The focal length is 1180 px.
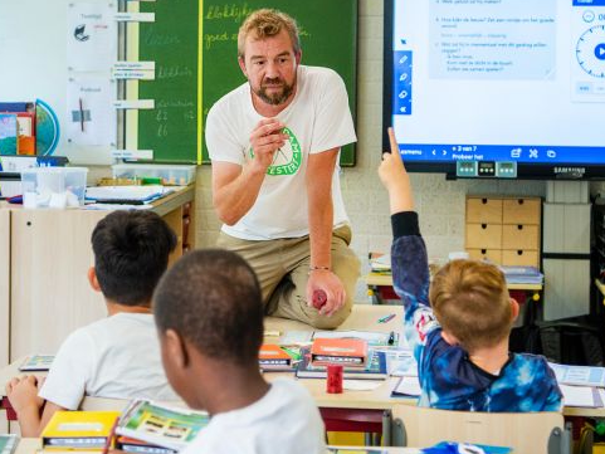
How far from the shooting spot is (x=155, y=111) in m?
5.63

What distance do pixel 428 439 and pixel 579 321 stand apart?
9.18 feet

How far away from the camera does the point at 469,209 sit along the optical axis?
5310 millimetres

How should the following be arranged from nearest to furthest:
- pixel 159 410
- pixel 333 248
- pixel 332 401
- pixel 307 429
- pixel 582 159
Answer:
1. pixel 307 429
2. pixel 159 410
3. pixel 332 401
4. pixel 333 248
5. pixel 582 159

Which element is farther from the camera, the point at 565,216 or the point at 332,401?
the point at 565,216

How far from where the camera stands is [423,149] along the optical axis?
524cm

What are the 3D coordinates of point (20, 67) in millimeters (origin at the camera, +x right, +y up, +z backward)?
(-1344, 763, -5697)

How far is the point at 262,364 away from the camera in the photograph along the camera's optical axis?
10.1 ft

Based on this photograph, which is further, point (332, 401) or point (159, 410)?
point (332, 401)

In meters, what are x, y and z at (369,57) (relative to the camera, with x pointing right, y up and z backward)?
(0.31, 0.80, -5.53)

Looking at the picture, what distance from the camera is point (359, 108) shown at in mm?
5540

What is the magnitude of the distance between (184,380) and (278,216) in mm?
2322

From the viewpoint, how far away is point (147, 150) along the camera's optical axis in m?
5.66

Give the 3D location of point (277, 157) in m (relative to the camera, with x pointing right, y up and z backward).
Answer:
(-0.09, 0.24, -4.07)

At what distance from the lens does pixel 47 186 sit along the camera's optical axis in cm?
455

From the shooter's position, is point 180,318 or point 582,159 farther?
point 582,159

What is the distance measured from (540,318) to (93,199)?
2033mm

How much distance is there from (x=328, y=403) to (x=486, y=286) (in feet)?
1.56

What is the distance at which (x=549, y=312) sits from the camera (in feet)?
17.0

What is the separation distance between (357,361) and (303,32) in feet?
8.99

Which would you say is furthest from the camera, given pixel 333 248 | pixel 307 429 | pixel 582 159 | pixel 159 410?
pixel 582 159

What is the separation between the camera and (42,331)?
442cm

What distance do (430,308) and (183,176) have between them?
2.82 meters
